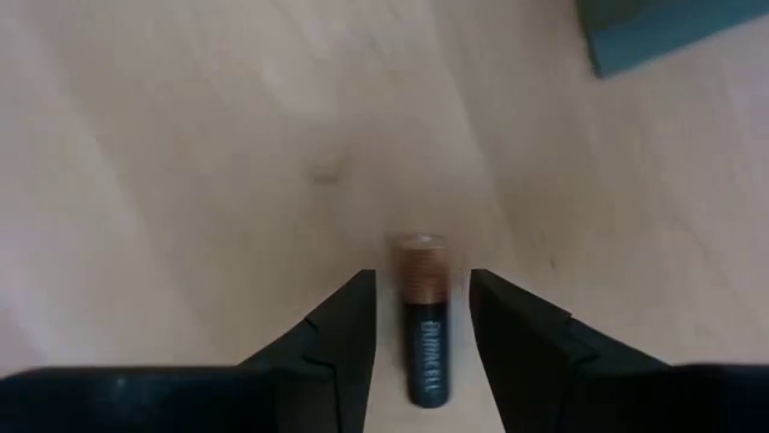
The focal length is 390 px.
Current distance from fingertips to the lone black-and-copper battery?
1.1 cm

